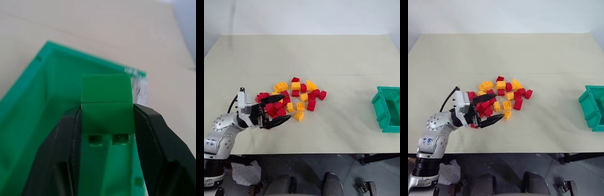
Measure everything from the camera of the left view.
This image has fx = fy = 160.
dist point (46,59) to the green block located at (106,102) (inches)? 3.7 in
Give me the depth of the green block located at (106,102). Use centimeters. 9.6 cm
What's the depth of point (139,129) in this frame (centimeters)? 8.4 cm
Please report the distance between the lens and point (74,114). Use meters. 0.083 m
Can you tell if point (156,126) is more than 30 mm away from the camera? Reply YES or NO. YES
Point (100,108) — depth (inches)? 3.7 in
